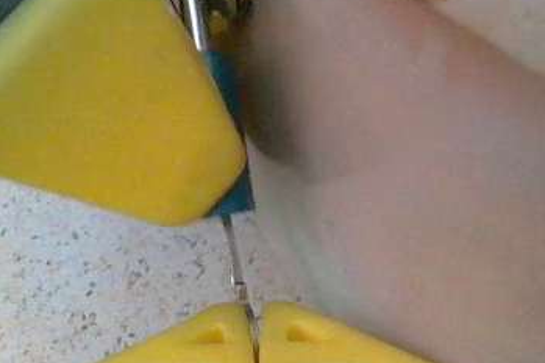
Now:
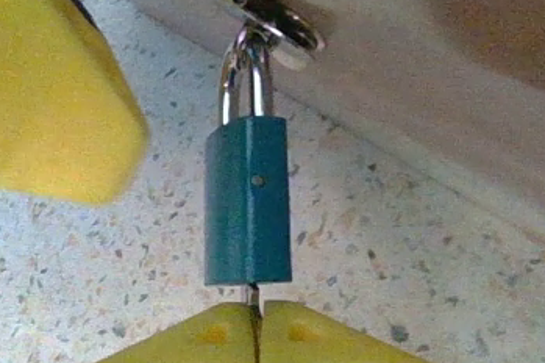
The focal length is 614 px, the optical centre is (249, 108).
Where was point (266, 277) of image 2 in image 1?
moved
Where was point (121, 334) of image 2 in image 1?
out of view
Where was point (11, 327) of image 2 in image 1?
out of view
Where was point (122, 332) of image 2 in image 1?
out of view
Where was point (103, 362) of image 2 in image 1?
on the gripper
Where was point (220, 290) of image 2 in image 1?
out of view
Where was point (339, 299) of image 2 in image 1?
out of view
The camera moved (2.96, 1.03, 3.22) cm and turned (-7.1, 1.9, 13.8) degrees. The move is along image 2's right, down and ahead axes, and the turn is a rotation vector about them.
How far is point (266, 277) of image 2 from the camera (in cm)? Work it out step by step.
Match in image 1: it moved, so can't triangulate
Depth by eye ≈ 8.4 cm
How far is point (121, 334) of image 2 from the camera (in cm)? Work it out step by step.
Match in image 1: out of view, so can't triangulate
Depth by eye ≈ 15.2 cm
